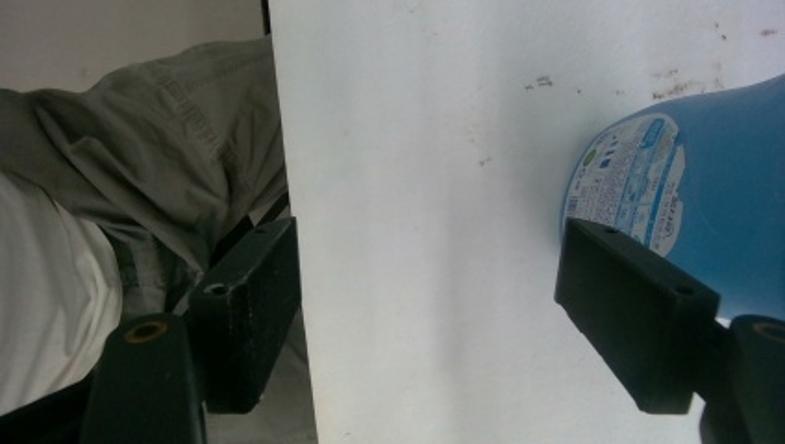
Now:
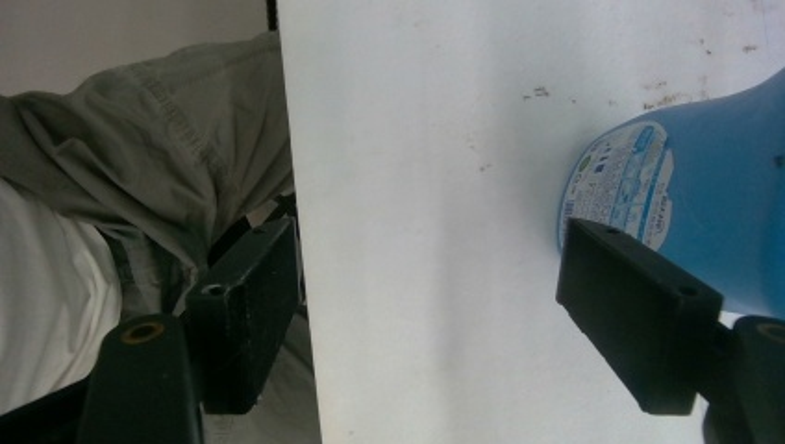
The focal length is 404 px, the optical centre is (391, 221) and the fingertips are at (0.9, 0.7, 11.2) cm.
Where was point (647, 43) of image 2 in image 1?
[657, 28]
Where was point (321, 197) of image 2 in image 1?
[316, 193]
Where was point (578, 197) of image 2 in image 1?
[582, 193]
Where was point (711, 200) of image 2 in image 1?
[726, 203]
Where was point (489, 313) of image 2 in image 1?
[490, 313]
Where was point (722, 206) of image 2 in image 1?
[738, 209]
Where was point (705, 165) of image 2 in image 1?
[719, 164]
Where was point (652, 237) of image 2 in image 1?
[661, 241]
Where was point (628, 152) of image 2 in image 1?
[636, 147]
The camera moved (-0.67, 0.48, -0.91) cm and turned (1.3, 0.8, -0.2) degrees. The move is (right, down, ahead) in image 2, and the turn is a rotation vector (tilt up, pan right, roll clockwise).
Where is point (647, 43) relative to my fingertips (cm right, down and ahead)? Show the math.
Match in image 1: (657, 28)
Lens distortion: small
Without the rotation = (657, 28) rotated by (-1.3, -0.8, 0.2) degrees = (647, 42)
Shift in y = 42 − 43 = -1 px, too small to triangulate
Estimated depth ≈ 24.0 cm
Right of the camera ≈ 15.3 cm
Down from the camera ≈ -10.7 cm
From the fingertips = (right, down, depth) − fingertips = (15.3, -10.7, 24.0) − (0.9, 0.7, 11.2) = (14.4, -11.4, 12.8) cm
Between the fingers? no
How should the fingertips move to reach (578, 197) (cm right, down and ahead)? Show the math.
Match in image 1: (582, 193)
Lens distortion: small
Without the rotation = (582, 193) rotated by (-1.3, -0.8, 0.2) degrees = (575, 203)
Shift in y = 203 − 197 = 6 px, too small to triangulate
Estimated depth ≈ 21.5 cm
Right of the camera = (x − centre x) × depth ÷ focal length = (578 − 391) × 21.5 ÷ 404 = 10.0 cm
Down from the camera = (y − centre y) × depth ÷ focal length = (197 − 221) × 21.5 ÷ 404 = -1.3 cm
From the fingertips = (right, down, depth) − fingertips = (10.0, -1.3, 21.5) − (0.9, 0.7, 11.2) = (9.1, -2.0, 10.3) cm
Between the fingers? no
